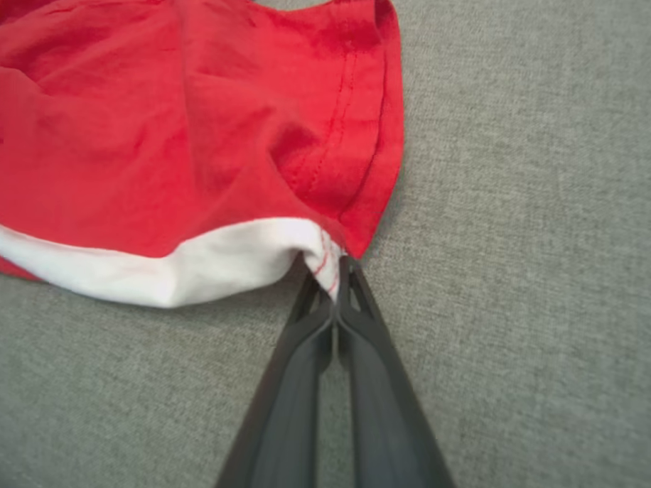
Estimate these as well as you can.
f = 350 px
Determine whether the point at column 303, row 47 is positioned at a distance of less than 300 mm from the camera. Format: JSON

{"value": true}

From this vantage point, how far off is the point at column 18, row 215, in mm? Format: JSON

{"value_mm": 144}

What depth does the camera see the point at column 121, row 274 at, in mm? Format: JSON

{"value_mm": 120}

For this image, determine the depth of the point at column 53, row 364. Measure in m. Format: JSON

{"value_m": 0.117}

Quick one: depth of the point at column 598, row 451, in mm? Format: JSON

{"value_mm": 76}

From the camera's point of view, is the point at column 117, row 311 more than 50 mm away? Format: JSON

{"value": true}

